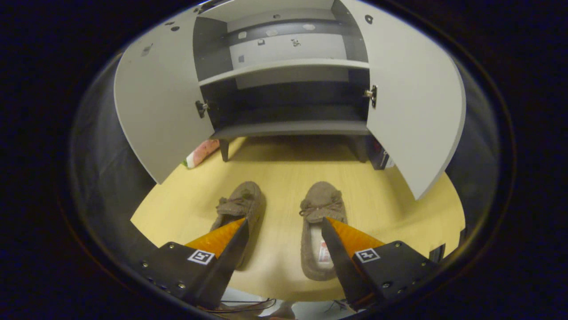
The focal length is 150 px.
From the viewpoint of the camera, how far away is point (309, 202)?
25.2 centimetres

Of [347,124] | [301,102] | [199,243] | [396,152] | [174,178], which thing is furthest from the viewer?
[301,102]

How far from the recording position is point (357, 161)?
0.41m

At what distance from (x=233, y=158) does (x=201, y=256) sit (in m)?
0.47

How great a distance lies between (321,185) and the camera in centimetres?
28.2

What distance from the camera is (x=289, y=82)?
53.9 centimetres

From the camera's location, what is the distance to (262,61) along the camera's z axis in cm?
45.4

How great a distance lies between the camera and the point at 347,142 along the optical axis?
1.634ft

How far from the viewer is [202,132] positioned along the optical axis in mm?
348

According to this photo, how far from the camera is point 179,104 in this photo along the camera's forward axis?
25.0cm

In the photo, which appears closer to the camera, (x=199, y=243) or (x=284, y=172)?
(x=199, y=243)

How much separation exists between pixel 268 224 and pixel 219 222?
0.10 metres

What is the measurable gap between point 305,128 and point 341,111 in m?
0.21

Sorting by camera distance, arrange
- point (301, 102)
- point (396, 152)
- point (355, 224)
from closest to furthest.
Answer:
point (396, 152) < point (355, 224) < point (301, 102)

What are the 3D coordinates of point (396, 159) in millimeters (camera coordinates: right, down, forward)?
(201, -7, 202)

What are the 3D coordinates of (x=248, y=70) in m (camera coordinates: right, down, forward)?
(-0.094, -0.266, 0.284)

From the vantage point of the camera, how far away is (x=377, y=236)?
20.8 cm

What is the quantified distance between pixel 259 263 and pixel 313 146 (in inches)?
17.06

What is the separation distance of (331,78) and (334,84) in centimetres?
3.1

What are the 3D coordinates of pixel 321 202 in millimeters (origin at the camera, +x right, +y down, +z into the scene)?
(64, 80, 241)

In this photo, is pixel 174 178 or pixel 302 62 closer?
pixel 302 62

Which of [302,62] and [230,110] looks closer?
[302,62]

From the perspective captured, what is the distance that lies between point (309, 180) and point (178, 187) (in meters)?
0.43
